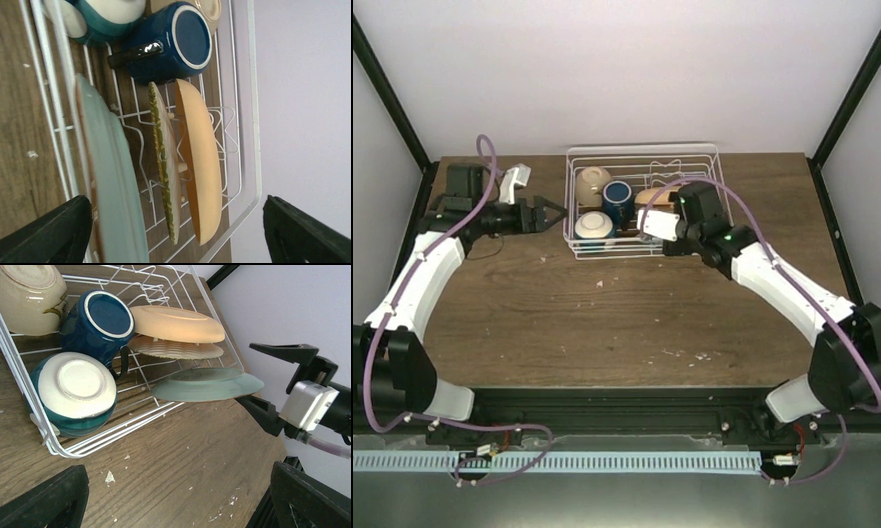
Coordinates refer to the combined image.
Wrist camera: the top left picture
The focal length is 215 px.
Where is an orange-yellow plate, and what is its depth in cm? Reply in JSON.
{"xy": [200, 164], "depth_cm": 17.8}
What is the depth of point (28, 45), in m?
0.213
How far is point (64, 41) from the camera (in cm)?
13.7
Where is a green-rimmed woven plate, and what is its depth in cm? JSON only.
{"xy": [164, 175], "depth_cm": 16.7}
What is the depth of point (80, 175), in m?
0.255
